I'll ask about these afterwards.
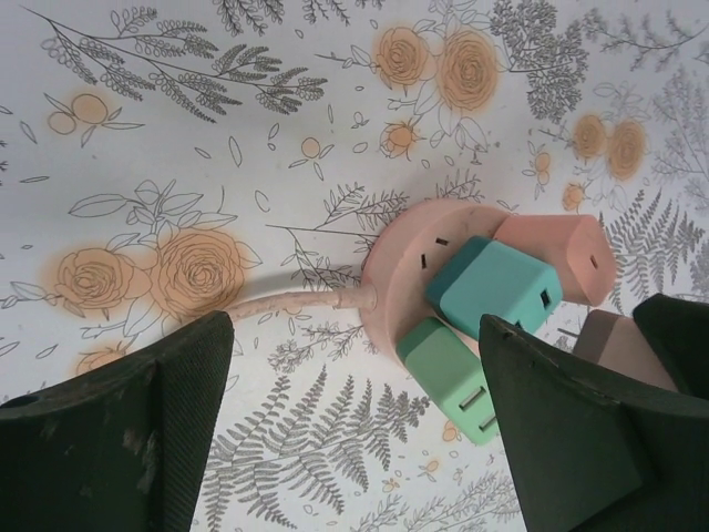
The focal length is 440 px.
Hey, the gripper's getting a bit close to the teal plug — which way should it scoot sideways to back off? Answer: Left.
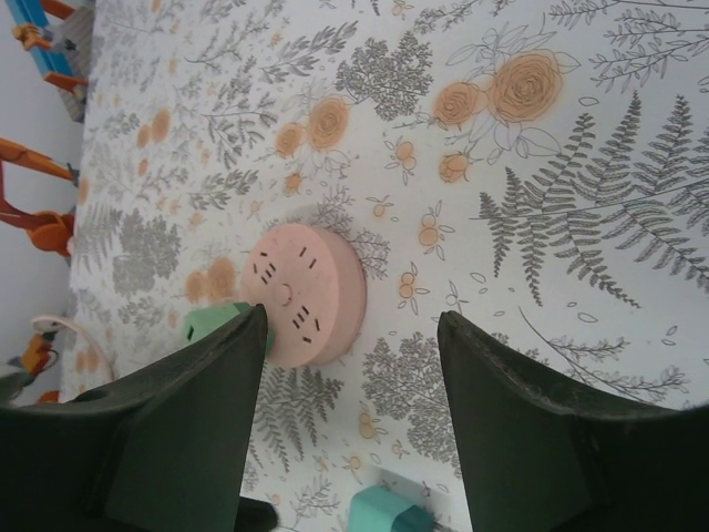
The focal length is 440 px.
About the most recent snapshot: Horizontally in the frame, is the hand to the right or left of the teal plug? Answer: Right.
